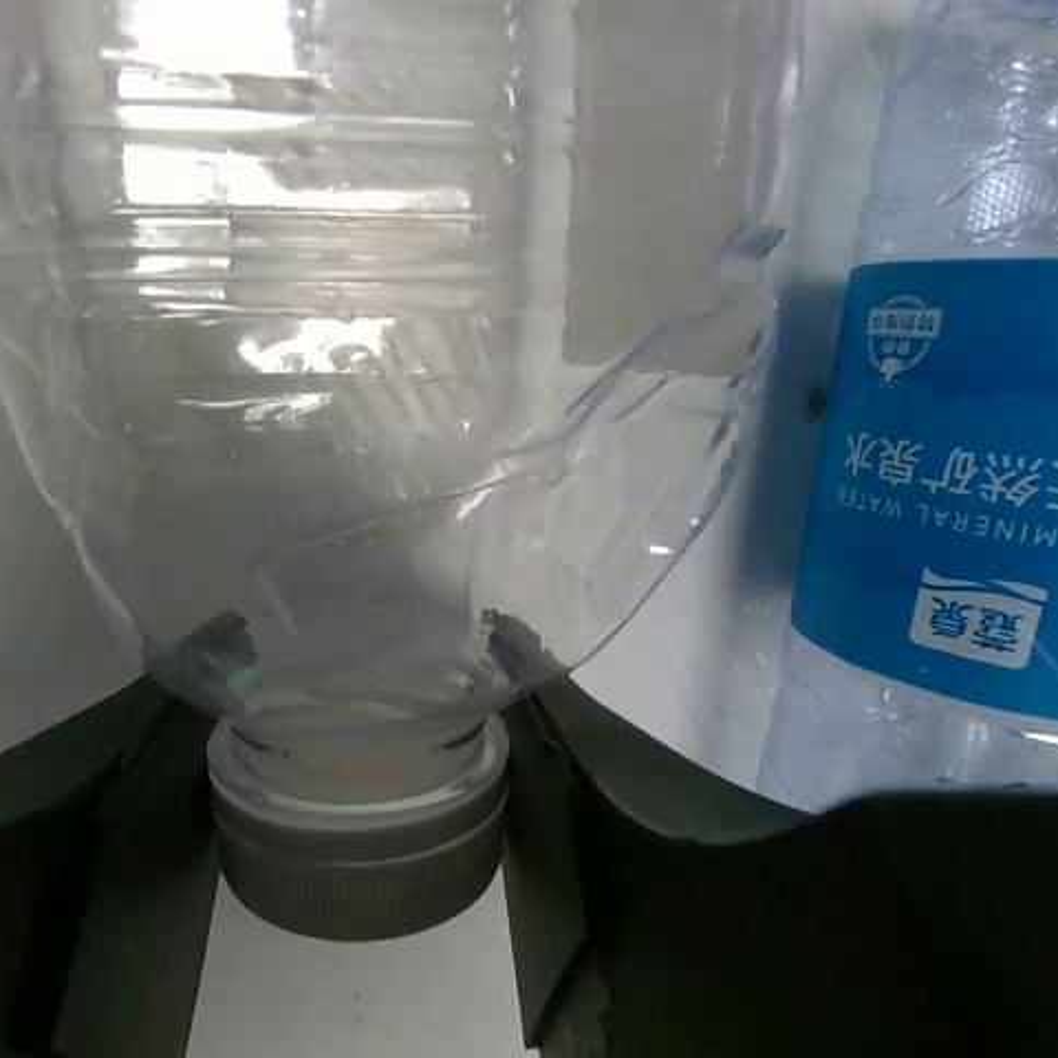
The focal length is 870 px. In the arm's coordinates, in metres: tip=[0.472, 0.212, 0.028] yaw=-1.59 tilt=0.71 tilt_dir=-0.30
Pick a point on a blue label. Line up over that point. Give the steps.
Blue label: at (955, 560)
Where the gripper would land: (367, 638)
Gap right in the image ≈ 0.083 m
Gap up in the image ≈ 0.019 m
Image right, in the arm's axes = (cos(yaw), sin(yaw)) = (cos(-1.59), sin(-1.59)) = (-0.019, -1.000)
Image up, in the arm's axes = (-sin(yaw), cos(yaw)) = (1.000, -0.019)
Move = gap right × image right + gap up × image up = 0.083 × (-0.019, -1.000) + 0.019 × (1.000, -0.019) = (0.017, -0.083) m
Goal = tip + move = (0.472, 0.212) + (0.017, -0.083) = (0.489, 0.129) m
Distance to move = √(0.017² + (-0.083)²) = 0.085 m
Lined up before the move (within 0.02 m)? 0.085 ≥ 0.02, so no
